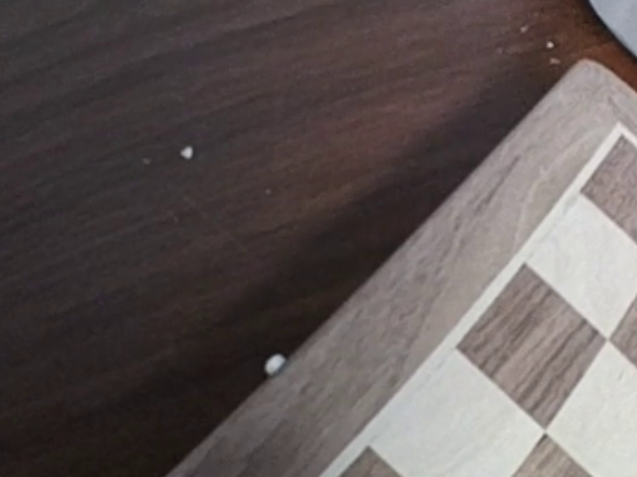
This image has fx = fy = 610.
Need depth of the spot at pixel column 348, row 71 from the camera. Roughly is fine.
about 20 centimetres
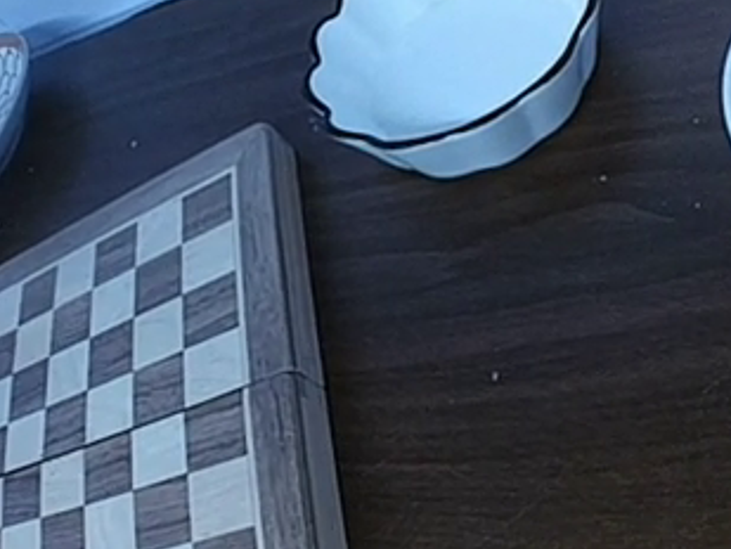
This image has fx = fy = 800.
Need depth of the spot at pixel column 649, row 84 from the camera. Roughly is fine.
about 32 centimetres
